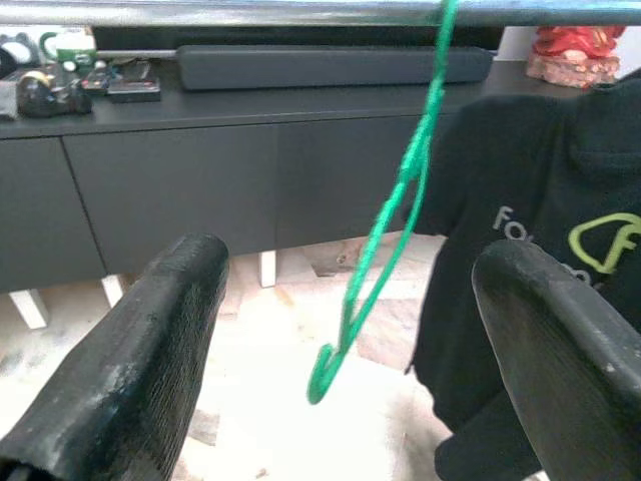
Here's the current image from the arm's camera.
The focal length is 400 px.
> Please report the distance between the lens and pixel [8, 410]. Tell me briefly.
0.828 meters, roughly.
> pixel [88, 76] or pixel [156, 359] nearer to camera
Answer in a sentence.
That would be pixel [156, 359].
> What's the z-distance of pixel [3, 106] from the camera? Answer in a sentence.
I'd say 0.654 meters.
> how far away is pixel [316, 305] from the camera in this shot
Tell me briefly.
Somewhere near 1.113 meters.
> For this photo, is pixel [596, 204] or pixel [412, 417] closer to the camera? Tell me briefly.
Pixel [596, 204], it seems.
